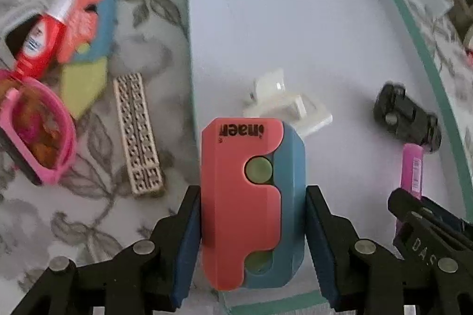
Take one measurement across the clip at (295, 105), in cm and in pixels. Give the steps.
True size ≈ 5.3 cm
Endpoints: (253, 90), (332, 118)
Apparent size = sqrt((332 - 253)^2 + (118 - 90)^2) = 84 px
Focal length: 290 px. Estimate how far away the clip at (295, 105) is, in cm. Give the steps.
Distance = focal length * true size / apparent size = 290 * 5.3 / 84 = 18.3 cm
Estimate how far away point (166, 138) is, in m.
0.183
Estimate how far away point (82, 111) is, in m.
0.174
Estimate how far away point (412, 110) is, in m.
0.207
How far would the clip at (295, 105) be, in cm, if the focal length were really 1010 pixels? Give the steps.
Distance = focal length * true size / apparent size = 1010 * 5.3 / 84 = 63.7 cm
